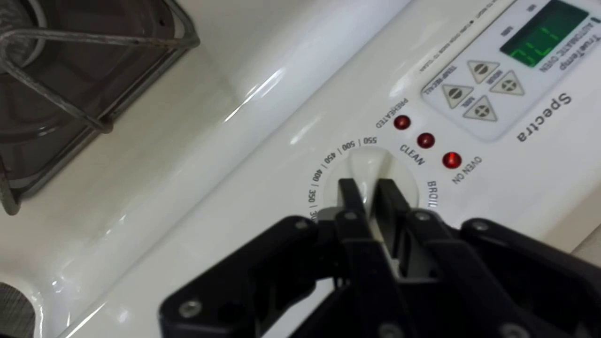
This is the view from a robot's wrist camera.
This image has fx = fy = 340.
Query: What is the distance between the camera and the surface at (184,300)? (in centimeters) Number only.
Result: 8.7
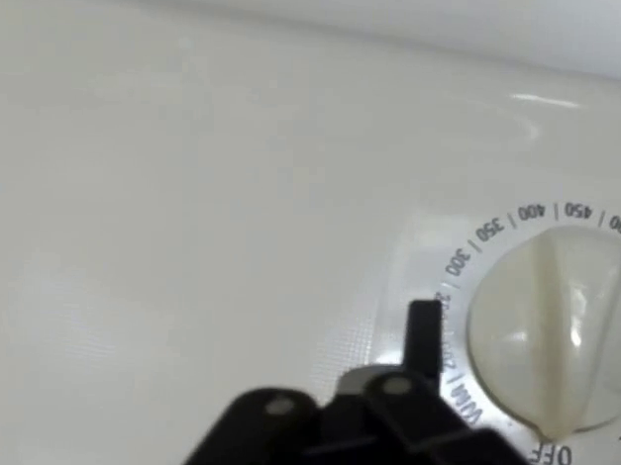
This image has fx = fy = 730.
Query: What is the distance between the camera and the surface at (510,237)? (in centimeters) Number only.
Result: 19.3
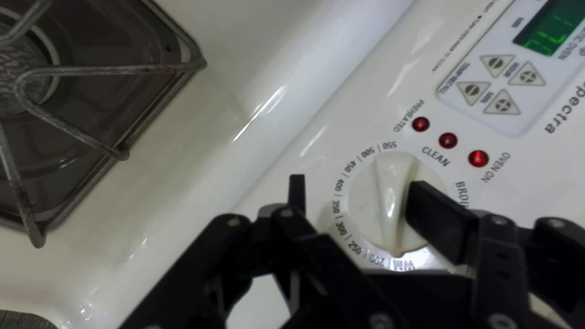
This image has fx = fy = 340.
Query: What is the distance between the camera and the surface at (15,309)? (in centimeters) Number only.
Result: 30.9
